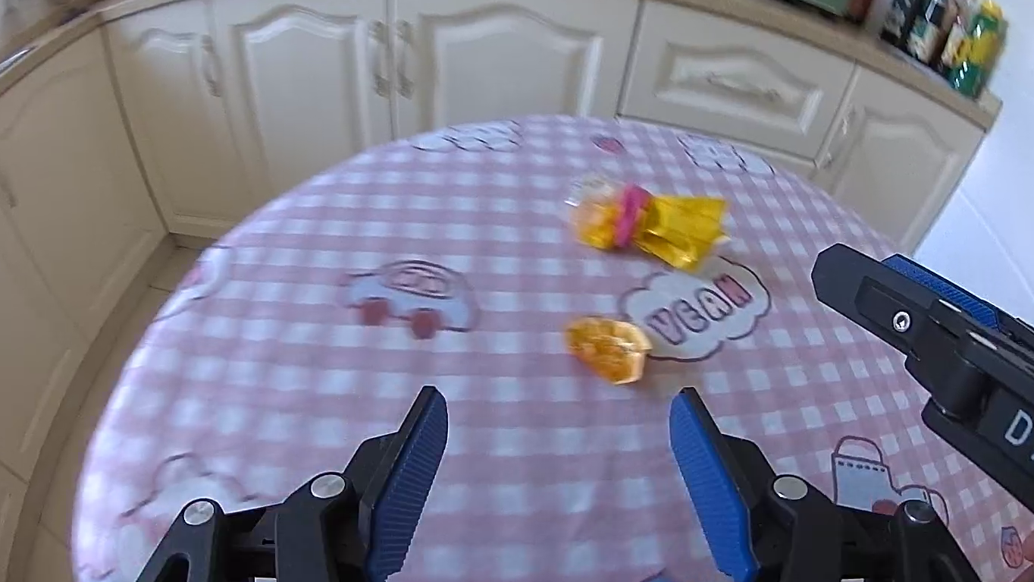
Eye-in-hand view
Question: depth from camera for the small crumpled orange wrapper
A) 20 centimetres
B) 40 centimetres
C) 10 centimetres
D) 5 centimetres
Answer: A) 20 centimetres

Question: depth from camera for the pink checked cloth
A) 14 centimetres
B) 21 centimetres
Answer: B) 21 centimetres

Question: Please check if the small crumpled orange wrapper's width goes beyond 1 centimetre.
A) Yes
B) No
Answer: A) Yes

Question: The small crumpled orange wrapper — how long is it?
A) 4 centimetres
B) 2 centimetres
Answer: A) 4 centimetres

